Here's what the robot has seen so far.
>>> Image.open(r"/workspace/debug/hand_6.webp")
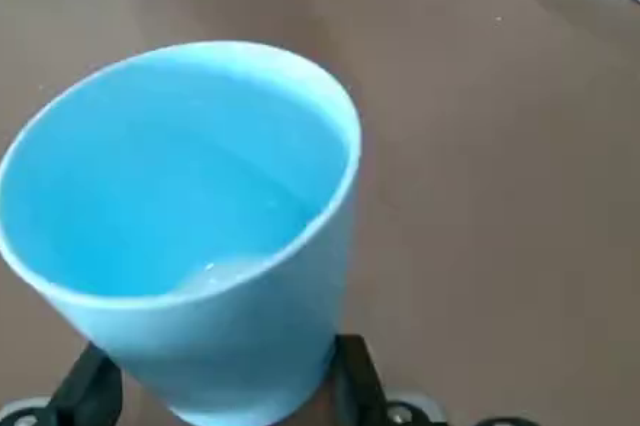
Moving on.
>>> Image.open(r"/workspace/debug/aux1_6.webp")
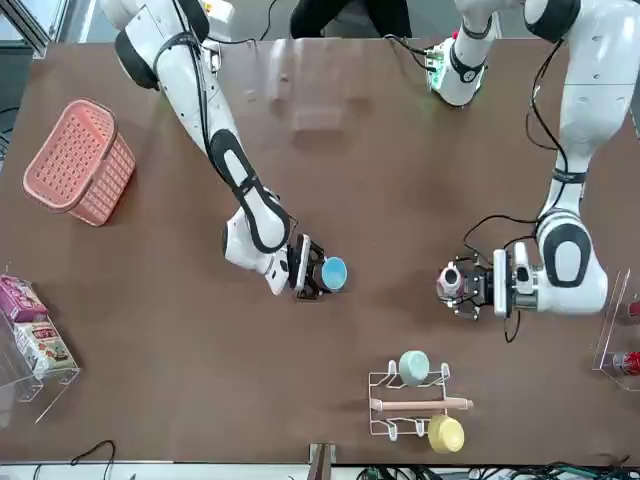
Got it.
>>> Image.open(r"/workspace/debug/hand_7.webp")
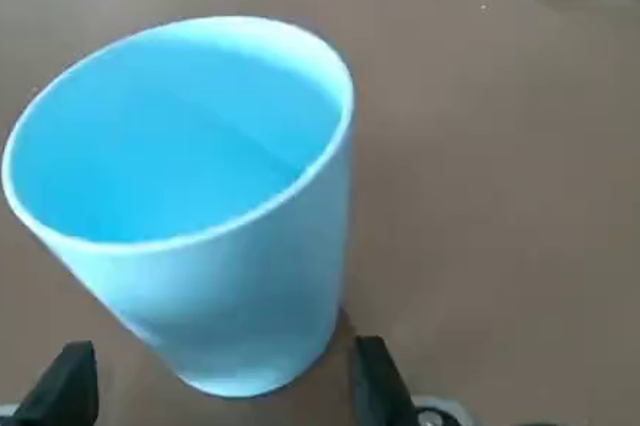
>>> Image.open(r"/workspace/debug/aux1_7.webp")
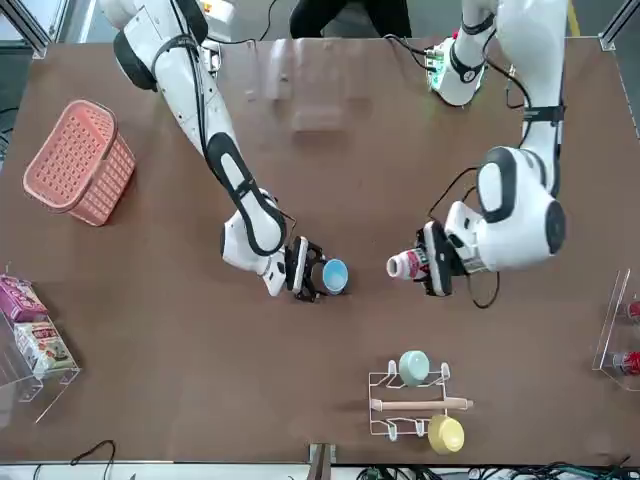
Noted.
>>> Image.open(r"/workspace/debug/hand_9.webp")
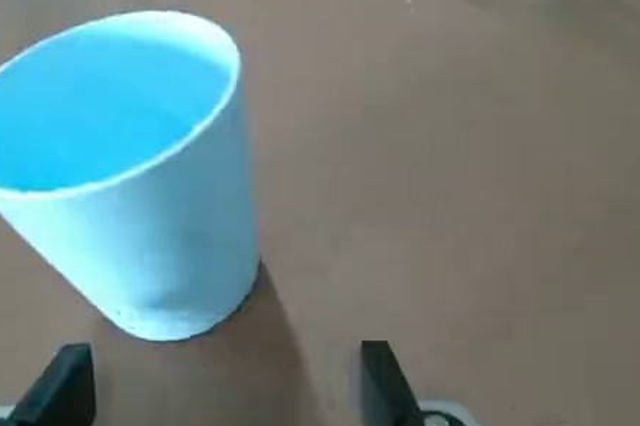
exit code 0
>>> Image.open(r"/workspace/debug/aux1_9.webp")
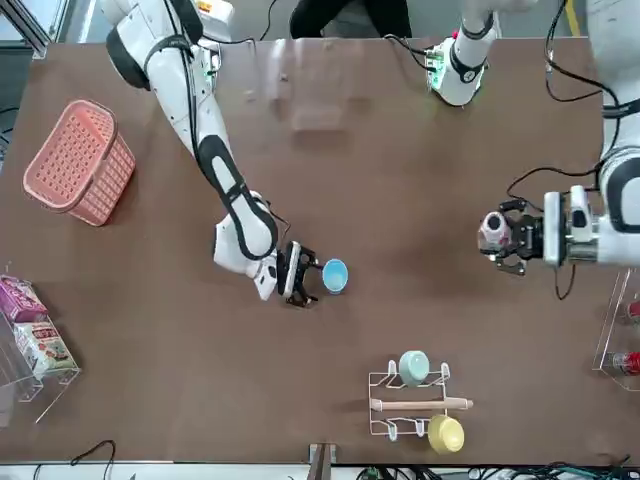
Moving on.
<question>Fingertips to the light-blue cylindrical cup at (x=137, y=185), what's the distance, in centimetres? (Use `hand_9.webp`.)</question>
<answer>6.2</answer>
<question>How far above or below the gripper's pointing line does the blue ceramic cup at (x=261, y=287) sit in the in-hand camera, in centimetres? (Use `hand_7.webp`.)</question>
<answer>up: 3.3</answer>
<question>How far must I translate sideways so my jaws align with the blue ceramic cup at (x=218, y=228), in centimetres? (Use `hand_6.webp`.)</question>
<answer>left: 0.3</answer>
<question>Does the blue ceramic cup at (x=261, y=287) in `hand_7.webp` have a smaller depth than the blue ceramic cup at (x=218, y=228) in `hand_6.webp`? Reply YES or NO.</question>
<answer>YES</answer>
